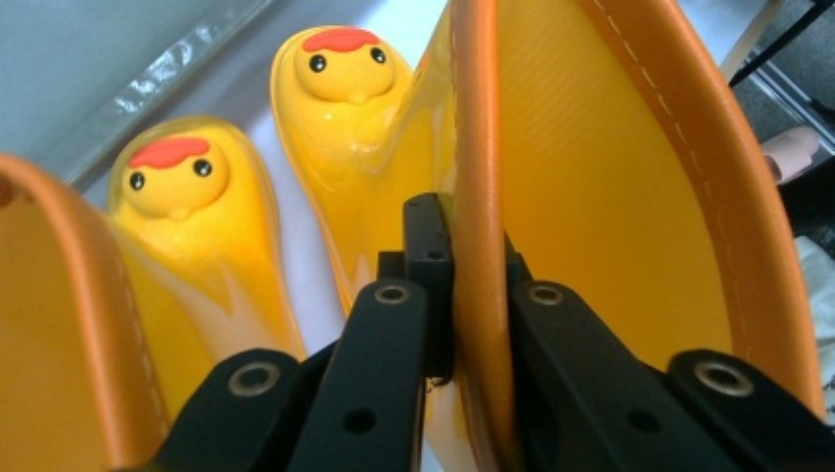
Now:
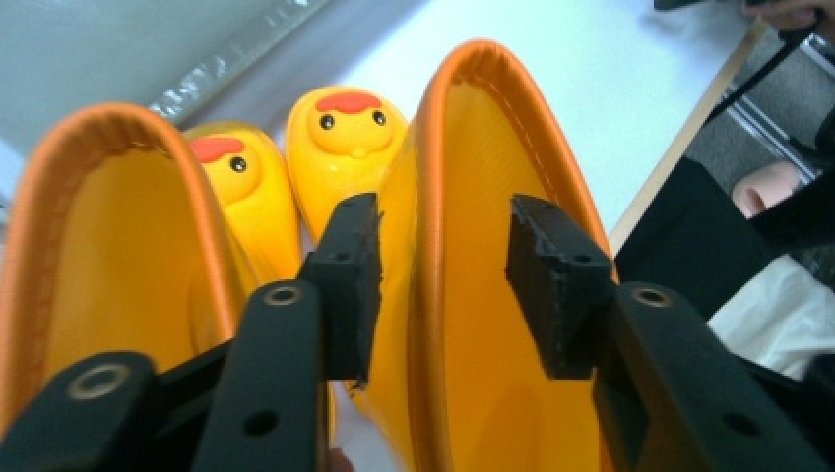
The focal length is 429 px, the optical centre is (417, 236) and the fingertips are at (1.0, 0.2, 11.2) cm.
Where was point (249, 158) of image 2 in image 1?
[214, 159]
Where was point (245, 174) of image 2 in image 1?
[210, 178]
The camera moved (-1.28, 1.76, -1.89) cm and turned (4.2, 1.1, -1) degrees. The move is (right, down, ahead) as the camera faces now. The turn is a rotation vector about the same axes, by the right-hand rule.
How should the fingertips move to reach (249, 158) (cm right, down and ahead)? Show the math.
In image 1: (214, 159)
Lens distortion: small
With the camera's turn undone = (214, 159) rotated by (-4.2, -1.1, 1) degrees = (207, 187)
Shift in x = 207 - 249 = -42 px
Pixels from centre = 207 - 417 = -210 px
Depth = (focal length * move right - pixels from centre * move ahead) / shift = (429 * (-1.28) - (-210) * (-1.89)) / (-42) = (-549.12 - 396.9) / (-42) = -946.02 / (-42) = 22.5 cm
Right of the camera = (x - centre x) * depth / focal length = (249 - 417) * 22.5 / 429 = -8.8 cm
Down from the camera = (y - centre y) * depth / focal length = (158 - 236) * 22.5 / 429 = -4.1 cm
Offset = (right, down, depth) - fingertips = (-8.8, -4.1, 22.5) - (1.0, 0.2, 11.2) = (-9.8, -4.3, 11.3) cm
Would the fingertips close on that exact spot? no
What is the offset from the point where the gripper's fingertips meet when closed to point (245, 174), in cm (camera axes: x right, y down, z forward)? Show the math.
In image 1: (210, 178)
Lens distortion: small
With the camera's turn undone = (210, 178) rotated by (-4.2, -1.1, 1) degrees = (202, 206)
Shift in x = 202 - 245 = -43 px
Pixels from centre = 202 - 417 = -215 px
Depth = (focal length * move right - pixels from centre * move ahead) / shift = (429 * (-1.28) - (-215) * (-1.89)) / (-43) = (-549.12 - 406.35) / (-43) = -955.47 / (-43) = 22.2 cm
Right of the camera = (x - centre x) * depth / focal length = (245 - 417) * 22.2 / 429 = -8.9 cm
Down from the camera = (y - centre y) * depth / focal length = (174 - 236) * 22.2 / 429 = -3.2 cm
Offset = (right, down, depth) - fingertips = (-8.9, -3.2, 22.2) - (1.0, 0.2, 11.2) = (-9.9, -3.4, 11.0) cm
Would the fingertips close on that exact spot? no
